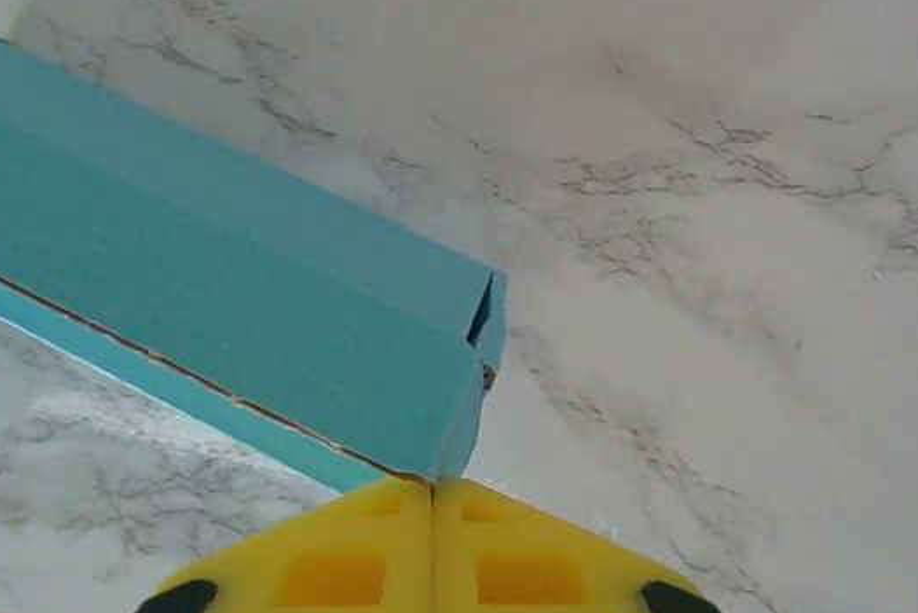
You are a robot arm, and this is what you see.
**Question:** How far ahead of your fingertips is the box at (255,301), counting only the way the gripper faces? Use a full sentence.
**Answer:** The fingertips would draw level with the box at (255,301) after a forward move of 27 mm.

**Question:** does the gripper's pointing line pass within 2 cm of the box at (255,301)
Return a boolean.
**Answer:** False

